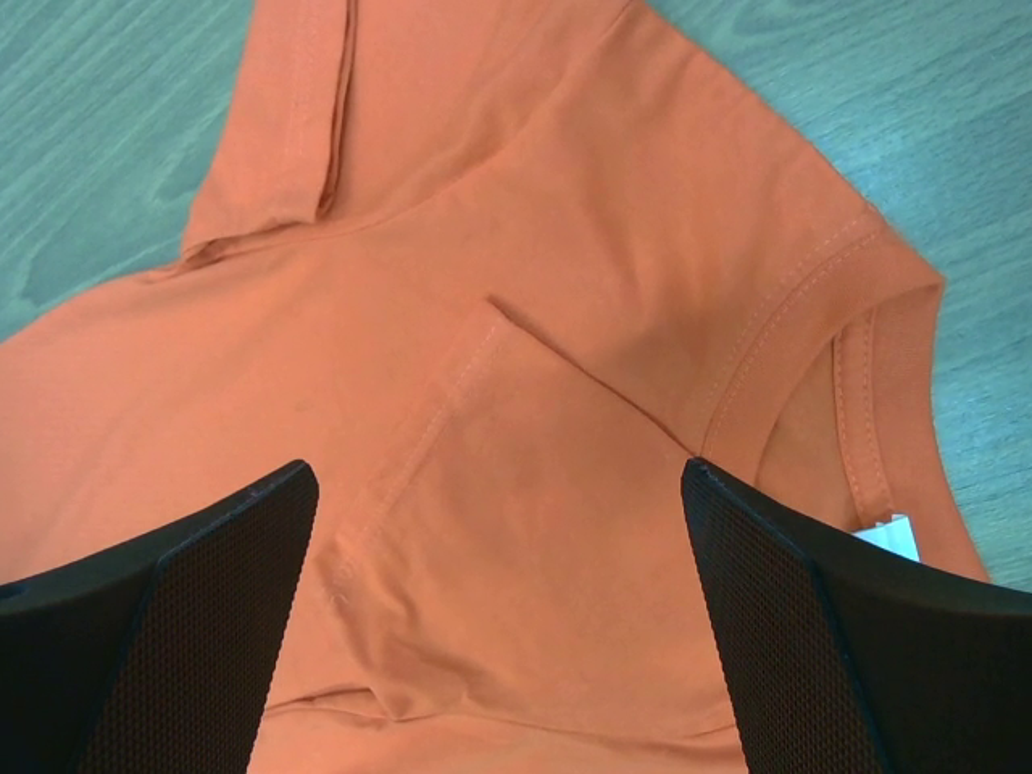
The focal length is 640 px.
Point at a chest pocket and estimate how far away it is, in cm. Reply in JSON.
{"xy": [510, 571], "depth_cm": 25.9}
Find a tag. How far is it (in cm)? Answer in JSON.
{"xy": [894, 536], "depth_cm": 19.6}
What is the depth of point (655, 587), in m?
0.24
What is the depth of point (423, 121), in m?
0.24
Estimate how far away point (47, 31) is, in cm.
28.5
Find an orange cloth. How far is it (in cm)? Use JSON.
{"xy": [513, 262], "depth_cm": 23.5}
